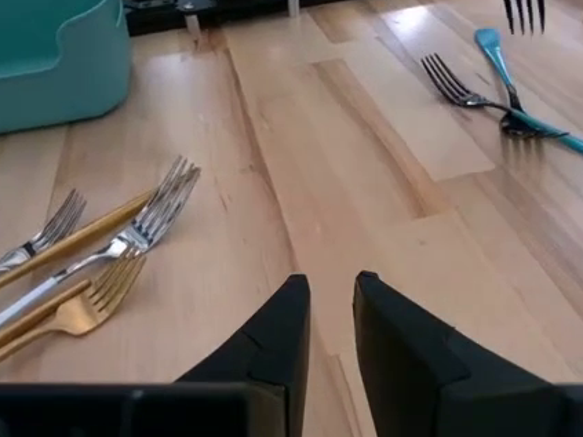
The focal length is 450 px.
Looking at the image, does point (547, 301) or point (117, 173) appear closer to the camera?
point (547, 301)

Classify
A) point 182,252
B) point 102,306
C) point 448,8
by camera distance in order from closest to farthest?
point 102,306 → point 182,252 → point 448,8

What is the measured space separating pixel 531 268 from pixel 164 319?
0.179m

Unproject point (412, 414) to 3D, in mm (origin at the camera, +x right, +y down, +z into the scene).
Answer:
(19, 30, 69)

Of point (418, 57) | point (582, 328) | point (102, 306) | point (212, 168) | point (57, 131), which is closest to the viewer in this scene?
point (582, 328)

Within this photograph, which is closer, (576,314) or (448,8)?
(576,314)

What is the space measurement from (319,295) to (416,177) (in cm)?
10.4

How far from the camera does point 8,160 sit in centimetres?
31.8

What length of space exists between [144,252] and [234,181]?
0.074 meters

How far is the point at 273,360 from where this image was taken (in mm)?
64

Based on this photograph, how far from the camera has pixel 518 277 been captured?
21.3cm

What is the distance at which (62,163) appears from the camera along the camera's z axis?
1.021ft

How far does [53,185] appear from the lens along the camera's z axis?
0.965 ft

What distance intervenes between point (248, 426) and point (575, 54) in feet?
1.418

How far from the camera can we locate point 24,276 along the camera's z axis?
238 mm

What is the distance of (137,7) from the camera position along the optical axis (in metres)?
0.462

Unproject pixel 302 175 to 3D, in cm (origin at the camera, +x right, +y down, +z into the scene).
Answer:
(0.7, -2.7, 28.1)

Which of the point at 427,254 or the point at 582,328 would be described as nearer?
the point at 582,328

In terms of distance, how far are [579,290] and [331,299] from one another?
0.115 metres

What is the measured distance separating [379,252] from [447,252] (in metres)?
0.034

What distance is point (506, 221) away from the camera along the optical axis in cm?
24.0

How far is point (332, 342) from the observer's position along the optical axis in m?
0.197

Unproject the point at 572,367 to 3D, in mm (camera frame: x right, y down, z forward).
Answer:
(115, 61, 180)
